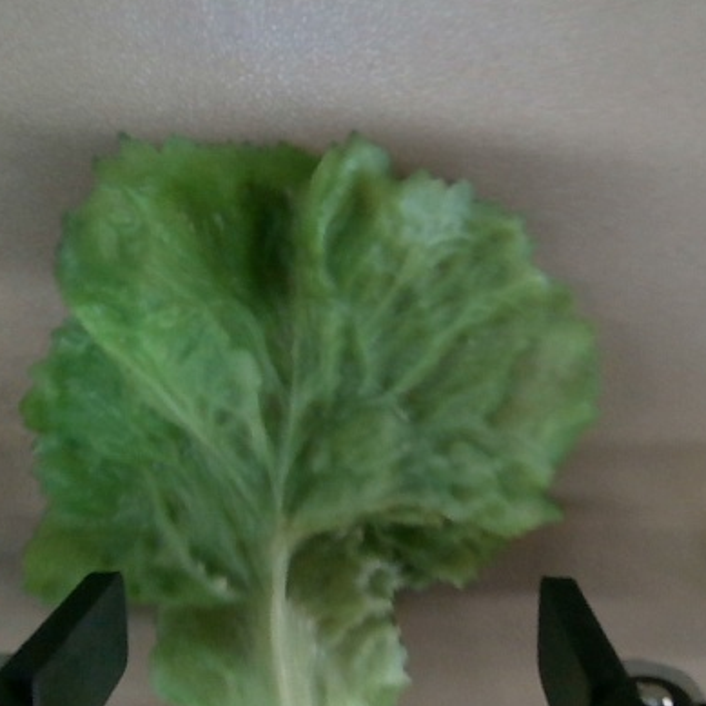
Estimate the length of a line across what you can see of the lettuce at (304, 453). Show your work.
Physical span ≈ 11.7 cm
Endpoints: (35, 453), (565, 453)
Span in pixels = 565 − 35 = 530 px
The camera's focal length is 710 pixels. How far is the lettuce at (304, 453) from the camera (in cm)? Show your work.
Distance = focal length × physical span ÷ span in pixels = 710 × 11.7 ÷ 530 = 15.7 cm
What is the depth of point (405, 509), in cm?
14.8
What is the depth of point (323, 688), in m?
0.17
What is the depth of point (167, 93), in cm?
13.8
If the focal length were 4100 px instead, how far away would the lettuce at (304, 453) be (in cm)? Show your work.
Distance = focal length × physical span ÷ span in pixels = 4100 × 11.7 ÷ 530 = 90.5 cm
